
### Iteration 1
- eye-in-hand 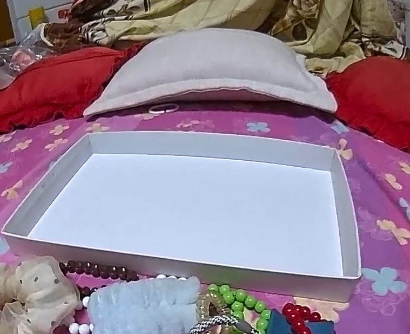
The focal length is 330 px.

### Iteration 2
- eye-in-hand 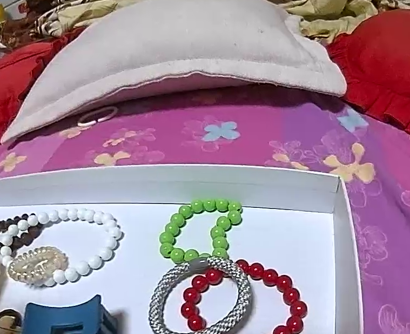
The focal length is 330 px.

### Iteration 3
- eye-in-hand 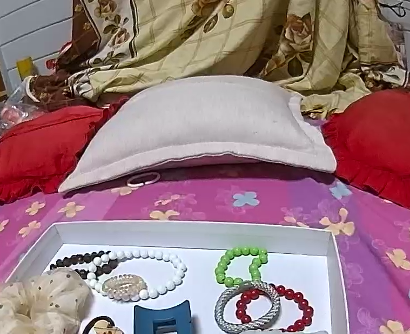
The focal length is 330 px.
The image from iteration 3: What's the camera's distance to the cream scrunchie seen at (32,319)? about 0.253 m
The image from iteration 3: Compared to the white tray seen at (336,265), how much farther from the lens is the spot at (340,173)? about 0.182 m
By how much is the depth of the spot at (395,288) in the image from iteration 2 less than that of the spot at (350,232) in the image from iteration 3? 0.192 m
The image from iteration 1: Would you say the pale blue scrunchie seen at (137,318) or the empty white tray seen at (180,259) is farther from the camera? the empty white tray
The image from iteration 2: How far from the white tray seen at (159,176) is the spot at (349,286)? about 0.150 m
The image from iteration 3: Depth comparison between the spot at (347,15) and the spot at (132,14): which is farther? the spot at (132,14)
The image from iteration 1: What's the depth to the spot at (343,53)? about 1.044 m
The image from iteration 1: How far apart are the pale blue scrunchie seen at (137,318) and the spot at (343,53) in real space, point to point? about 1.115 m
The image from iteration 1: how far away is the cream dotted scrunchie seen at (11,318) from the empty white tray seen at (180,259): about 0.144 m
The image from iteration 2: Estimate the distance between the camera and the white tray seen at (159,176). about 0.243 m
